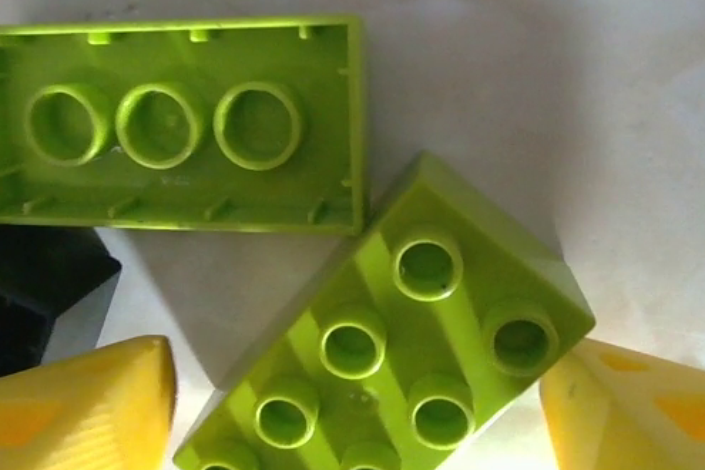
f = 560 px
1. If some code reports x(the studded green lego @ (399, 359)) < x(the upside-down green lego @ (164, 126)) for this photo, which way across the image, right or left, does its x-axis run?
Left
2. Which side of the upside-down green lego @ (164, 126), left or right from the camera's view, is nearer to the studded green lego @ (399, 359) for a hand to reach in?
Right
3. In a Cartesian frame with y pointing up over the image, would subtracting the y of the upside-down green lego @ (164, 126) from the y of the studded green lego @ (399, 359) give a negative or positive number?
Negative
